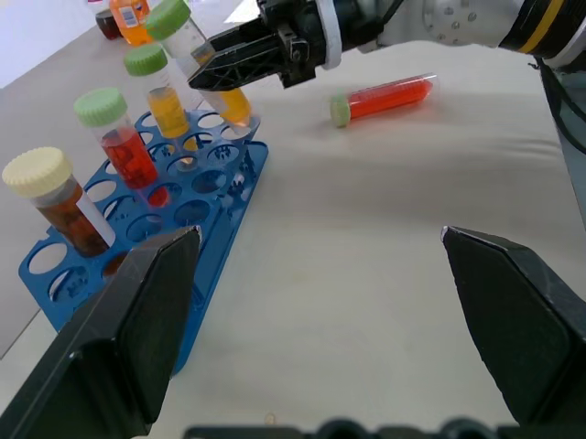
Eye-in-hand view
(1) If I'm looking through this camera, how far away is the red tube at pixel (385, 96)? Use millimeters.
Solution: roughly 380 millimeters
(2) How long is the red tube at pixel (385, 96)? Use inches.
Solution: roughly 4.4 inches
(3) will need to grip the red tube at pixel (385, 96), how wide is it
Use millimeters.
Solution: roughly 28 millimeters
